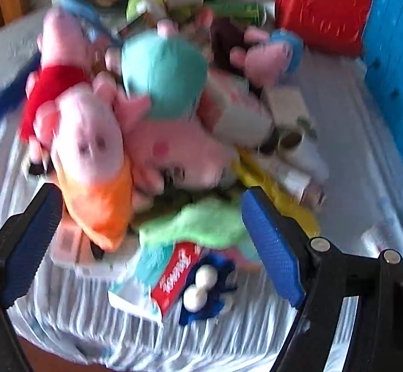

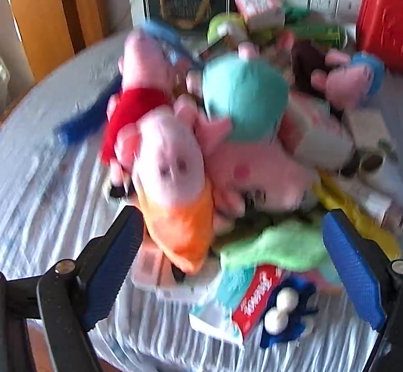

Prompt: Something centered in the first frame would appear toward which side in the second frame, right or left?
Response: Right

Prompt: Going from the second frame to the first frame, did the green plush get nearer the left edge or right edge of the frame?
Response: Left edge

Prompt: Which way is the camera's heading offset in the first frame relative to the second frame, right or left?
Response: Right

